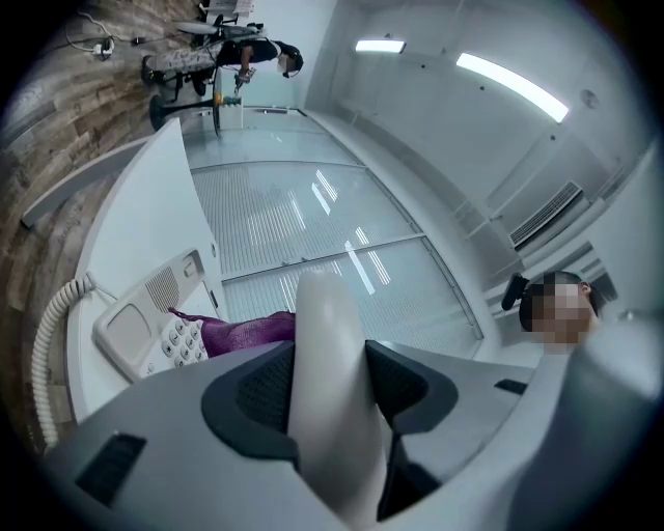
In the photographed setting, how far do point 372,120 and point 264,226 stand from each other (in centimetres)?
339.4

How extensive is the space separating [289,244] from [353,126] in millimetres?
3821

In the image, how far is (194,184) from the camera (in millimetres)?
881

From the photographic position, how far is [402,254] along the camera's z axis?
115.0 centimetres

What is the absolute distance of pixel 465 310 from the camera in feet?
3.557

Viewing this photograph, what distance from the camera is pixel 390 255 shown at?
3.608 ft

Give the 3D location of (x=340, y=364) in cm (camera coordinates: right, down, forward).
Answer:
(0.6, 5.8, 8.2)

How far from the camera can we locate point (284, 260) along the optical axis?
0.799 meters

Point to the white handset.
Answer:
[325,322]

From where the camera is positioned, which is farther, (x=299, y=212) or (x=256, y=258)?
(x=299, y=212)

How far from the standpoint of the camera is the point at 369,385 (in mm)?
81

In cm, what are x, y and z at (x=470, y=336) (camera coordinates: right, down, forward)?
(115.0, 59.7, 97.2)

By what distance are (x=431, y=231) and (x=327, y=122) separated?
2.992 meters

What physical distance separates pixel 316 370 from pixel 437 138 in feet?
9.688

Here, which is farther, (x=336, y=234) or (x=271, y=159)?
(x=271, y=159)

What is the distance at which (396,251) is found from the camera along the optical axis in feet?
3.763

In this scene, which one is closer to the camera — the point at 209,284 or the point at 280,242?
the point at 209,284

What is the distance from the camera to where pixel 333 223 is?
107.0 cm
